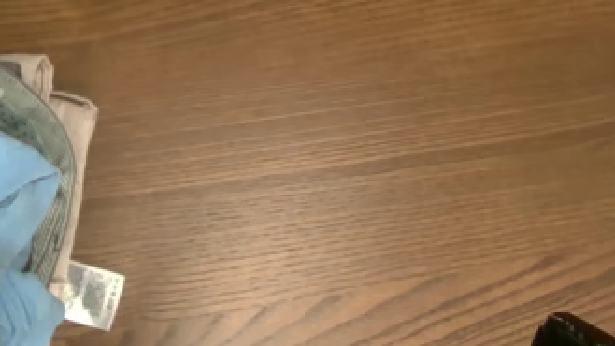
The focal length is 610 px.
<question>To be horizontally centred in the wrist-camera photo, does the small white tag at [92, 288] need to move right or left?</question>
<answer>Right.</answer>
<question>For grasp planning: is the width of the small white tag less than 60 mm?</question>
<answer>Yes.</answer>
